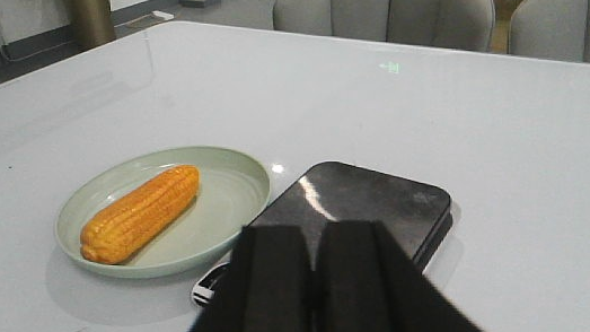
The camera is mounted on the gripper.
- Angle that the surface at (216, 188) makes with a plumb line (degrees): 87°
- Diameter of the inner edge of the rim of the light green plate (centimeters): 19 cm
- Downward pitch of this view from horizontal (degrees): 30°
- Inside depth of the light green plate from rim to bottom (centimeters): 2 cm
